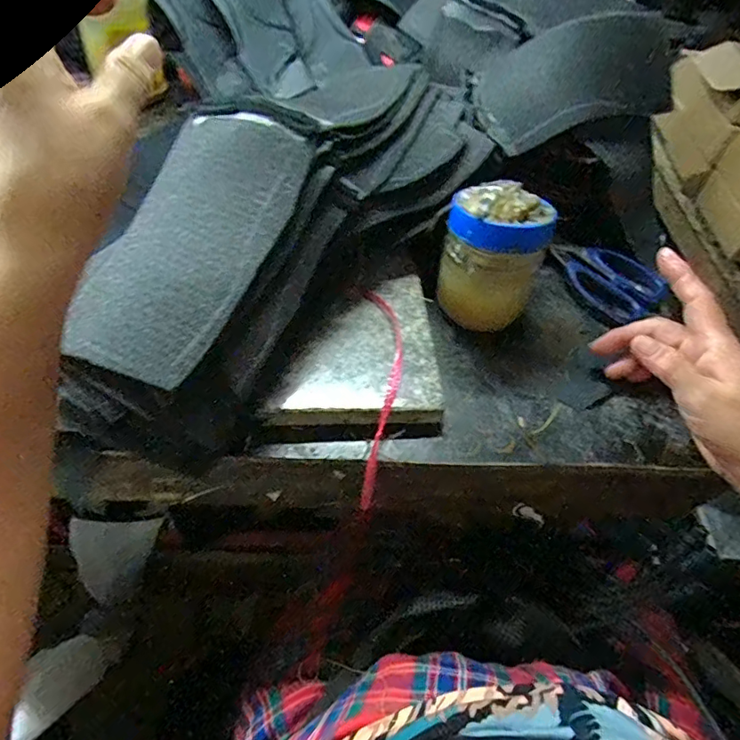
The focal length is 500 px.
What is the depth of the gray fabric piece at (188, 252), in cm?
30.4
